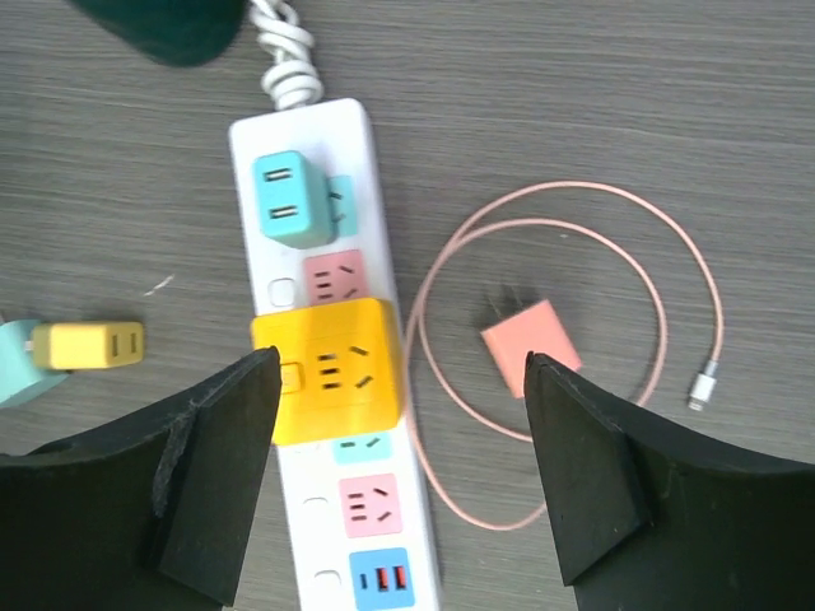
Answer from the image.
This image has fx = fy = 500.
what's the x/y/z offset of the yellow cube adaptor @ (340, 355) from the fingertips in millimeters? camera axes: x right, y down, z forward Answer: [-27, 4, 68]
